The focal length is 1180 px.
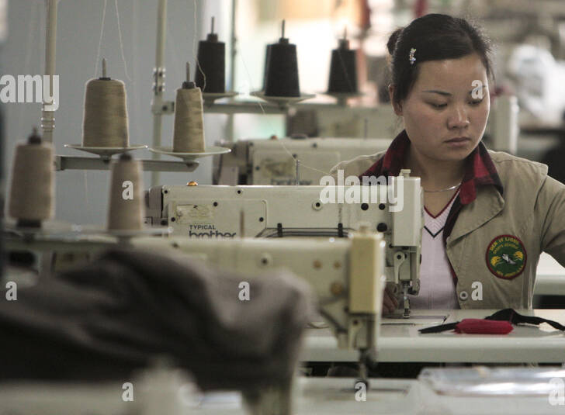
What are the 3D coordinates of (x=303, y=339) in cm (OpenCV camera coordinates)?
(3, 19, 165)

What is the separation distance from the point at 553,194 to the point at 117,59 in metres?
2.27

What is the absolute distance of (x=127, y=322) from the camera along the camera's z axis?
154 cm

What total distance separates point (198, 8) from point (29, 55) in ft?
2.33

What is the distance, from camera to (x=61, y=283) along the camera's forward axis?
1.62 m

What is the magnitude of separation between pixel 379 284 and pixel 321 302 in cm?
10

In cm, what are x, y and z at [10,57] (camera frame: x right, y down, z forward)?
(-111, -62, 493)

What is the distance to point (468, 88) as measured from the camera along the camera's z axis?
116 inches

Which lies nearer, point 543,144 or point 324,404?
point 324,404

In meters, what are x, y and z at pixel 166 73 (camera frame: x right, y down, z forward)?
(-0.47, -0.54, 4.81)

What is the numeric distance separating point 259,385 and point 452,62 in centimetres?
161

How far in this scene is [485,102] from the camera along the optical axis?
2.97 m

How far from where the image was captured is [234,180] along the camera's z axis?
409 cm

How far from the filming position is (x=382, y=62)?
671 cm

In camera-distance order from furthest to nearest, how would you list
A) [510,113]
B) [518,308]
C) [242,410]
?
1. [510,113]
2. [518,308]
3. [242,410]

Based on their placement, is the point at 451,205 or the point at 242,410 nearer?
the point at 242,410

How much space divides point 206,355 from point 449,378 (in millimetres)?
733

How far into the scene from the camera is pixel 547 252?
304 centimetres

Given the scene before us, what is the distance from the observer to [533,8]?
7.59 m

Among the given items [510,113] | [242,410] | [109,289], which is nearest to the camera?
[109,289]

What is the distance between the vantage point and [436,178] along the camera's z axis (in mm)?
3077

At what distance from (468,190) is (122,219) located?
43.0 inches

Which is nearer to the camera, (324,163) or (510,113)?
(324,163)
